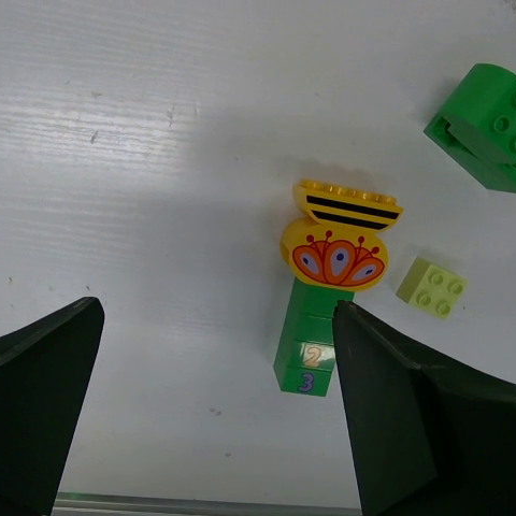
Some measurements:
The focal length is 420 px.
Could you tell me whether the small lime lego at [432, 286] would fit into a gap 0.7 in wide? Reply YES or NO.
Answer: NO.
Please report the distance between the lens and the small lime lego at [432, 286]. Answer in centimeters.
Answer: 28.4 cm.
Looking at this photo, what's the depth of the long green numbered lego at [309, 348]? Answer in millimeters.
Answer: 276 mm.
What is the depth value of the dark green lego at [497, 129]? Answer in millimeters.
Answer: 217 mm.
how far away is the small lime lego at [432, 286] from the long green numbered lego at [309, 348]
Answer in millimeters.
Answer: 95 mm.
